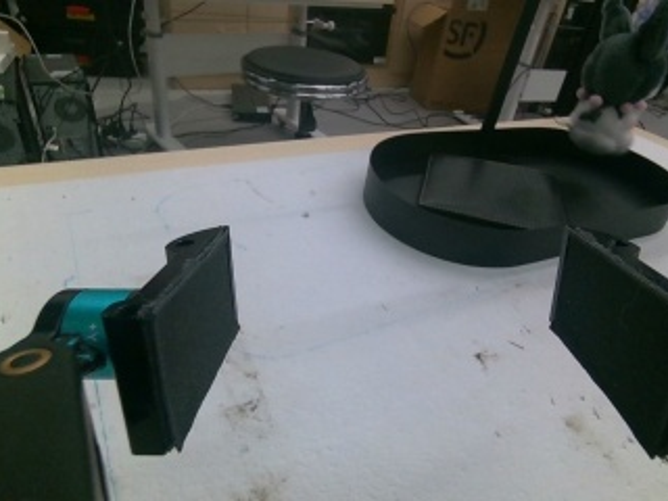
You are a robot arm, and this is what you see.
Prompt: Is the separation between the spot at pixel (406,393) and the camera under 40 cm?
Response: Yes.

Prompt: How far into the scene is the black tray at (403,224), counting from the camera? Tell me briefly.
Response: Approximately 30.4 cm.

Prompt: Checking: how far is the spot at pixel (145,332) from my camera right now? Tell me briefly.
Response: It's about 6.9 cm away.

Prompt: How far does the spot at pixel (272,314) lie from the point of view of this shot? Tell me briefly.
Response: I'd estimate 24.3 cm.

Prompt: Is the distance from the camera to the spot at pixel (618,195) smaller than the distance from the camera to the spot at pixel (604,305)?
Response: No.

Prompt: What depth would a depth sensor at the camera report for the spot at pixel (278,284)? Tell me briefly.
Response: Its depth is about 26.2 cm.

Prompt: What's the distance to the spot at pixel (514,99) from the camera position? Tell me briefly.
Response: Estimated at 215.3 cm.

Prompt: Can you estimate how far the black tray at (403,224) is from the spot at pixel (278,284)? Tell me briefly.
Response: Just about 9.7 cm.

